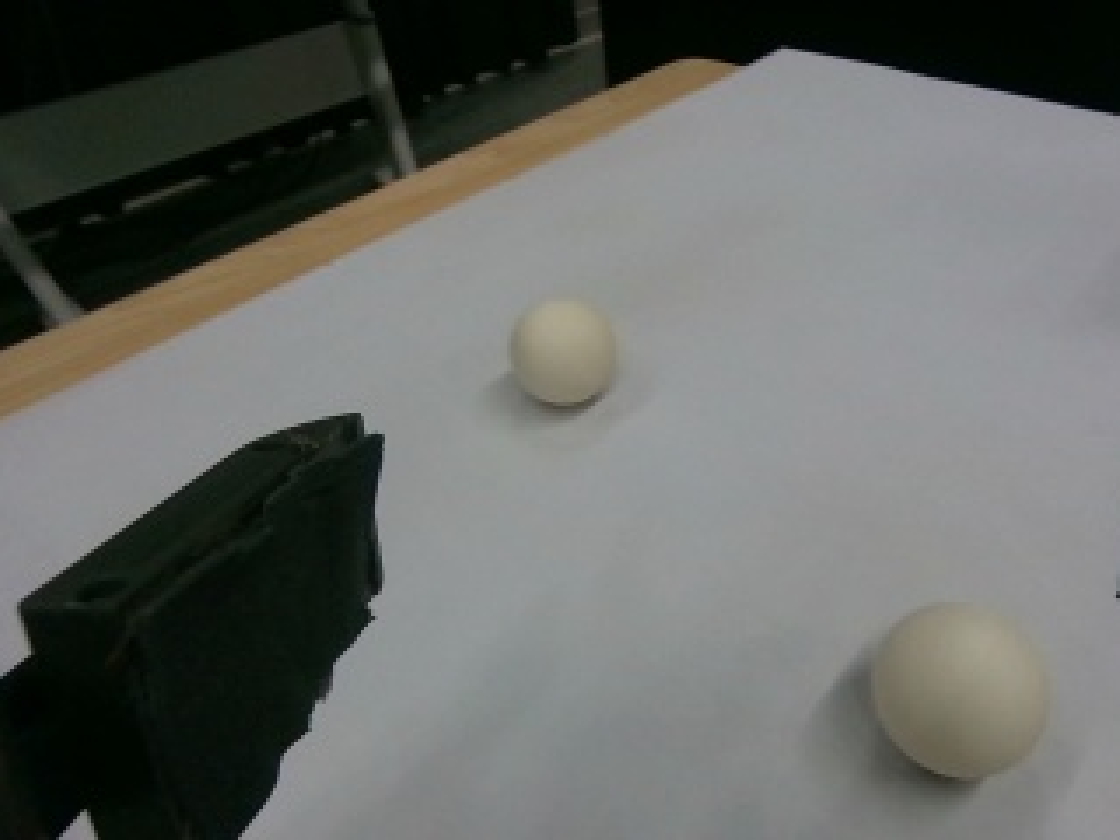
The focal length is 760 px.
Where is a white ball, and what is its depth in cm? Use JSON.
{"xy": [960, 684], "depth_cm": 16.4}
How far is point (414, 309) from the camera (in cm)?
34.7
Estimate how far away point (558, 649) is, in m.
0.214
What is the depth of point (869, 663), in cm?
20.7
